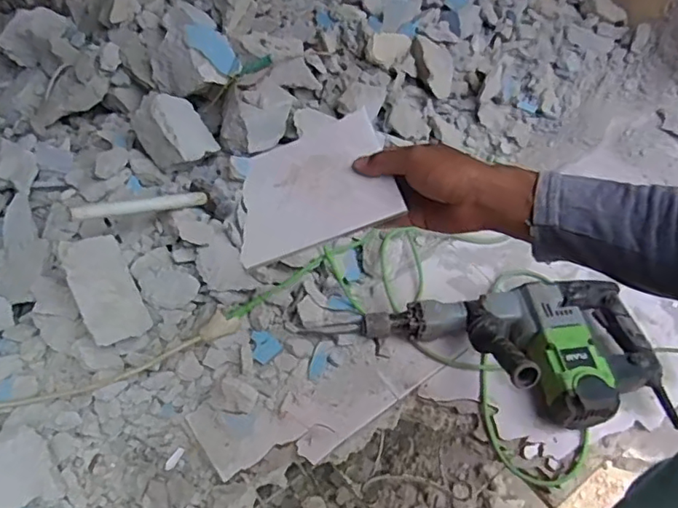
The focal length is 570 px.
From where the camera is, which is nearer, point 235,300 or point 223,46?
point 235,300

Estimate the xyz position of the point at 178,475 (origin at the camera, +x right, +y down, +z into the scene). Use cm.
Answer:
(-25.8, 35.5, 90.6)

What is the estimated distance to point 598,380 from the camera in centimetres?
89.4

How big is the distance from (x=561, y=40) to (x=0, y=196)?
58.56 inches

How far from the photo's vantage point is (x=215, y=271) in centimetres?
104.3

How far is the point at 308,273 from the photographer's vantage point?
3.529ft

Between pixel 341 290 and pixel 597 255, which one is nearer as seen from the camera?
pixel 597 255

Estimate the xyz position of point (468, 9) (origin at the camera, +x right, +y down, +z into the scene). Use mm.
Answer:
(348, -657, 1528)

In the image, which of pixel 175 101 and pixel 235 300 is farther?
pixel 175 101

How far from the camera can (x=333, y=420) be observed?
944 millimetres

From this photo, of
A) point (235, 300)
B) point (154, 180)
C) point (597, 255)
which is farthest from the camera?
point (154, 180)

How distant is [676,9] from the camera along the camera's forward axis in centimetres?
146.1

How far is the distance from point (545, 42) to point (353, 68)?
0.58 metres

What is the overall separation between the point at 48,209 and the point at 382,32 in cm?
86.0

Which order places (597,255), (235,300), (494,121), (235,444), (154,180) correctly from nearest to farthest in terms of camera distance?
(597,255) < (235,444) < (235,300) < (154,180) < (494,121)

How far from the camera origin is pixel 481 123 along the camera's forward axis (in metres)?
1.38

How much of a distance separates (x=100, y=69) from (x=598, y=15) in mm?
1325

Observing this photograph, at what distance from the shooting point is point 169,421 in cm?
94.1

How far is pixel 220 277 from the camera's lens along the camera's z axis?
103.7 centimetres

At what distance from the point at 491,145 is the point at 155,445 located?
0.98 metres

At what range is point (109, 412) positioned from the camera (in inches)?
36.65

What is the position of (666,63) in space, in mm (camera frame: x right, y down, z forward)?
(883, -513, 1537)

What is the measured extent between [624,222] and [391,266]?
68.5 centimetres
